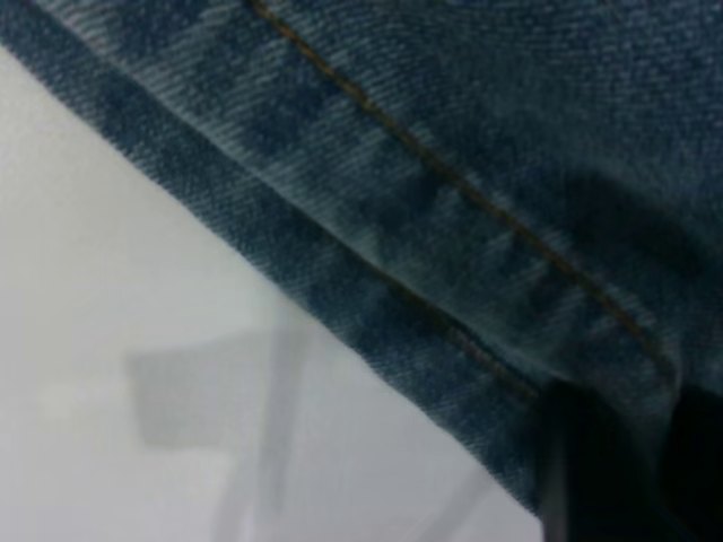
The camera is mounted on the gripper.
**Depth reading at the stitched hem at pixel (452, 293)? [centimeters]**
11.1cm

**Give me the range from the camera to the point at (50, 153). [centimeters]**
10.7cm

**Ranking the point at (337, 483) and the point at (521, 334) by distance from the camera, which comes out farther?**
the point at (337, 483)

